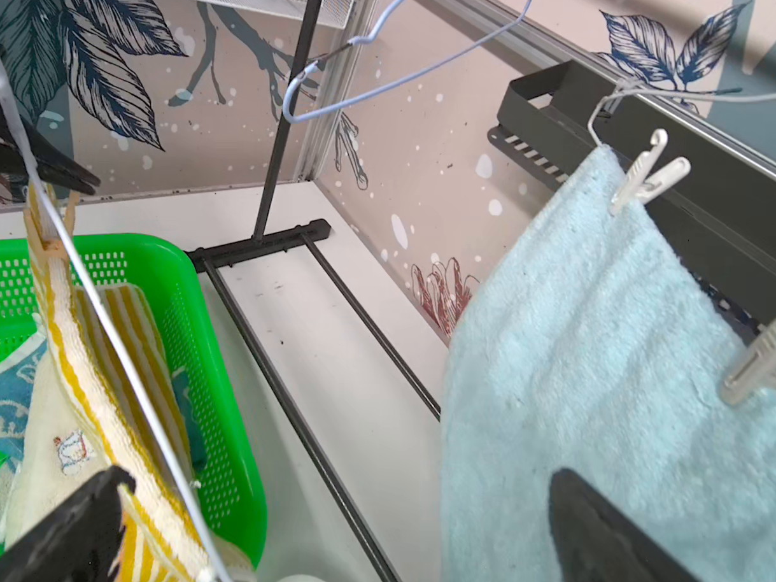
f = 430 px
Project the fingertip-to-blue towel at 595,351 vector onto the approach axis: how long is it?
A: 0.31m
B: 0.12m
C: 0.19m
D: 0.07m

C

Left or right of the claw is the blue towel at 595,351?
A: left
B: right

B

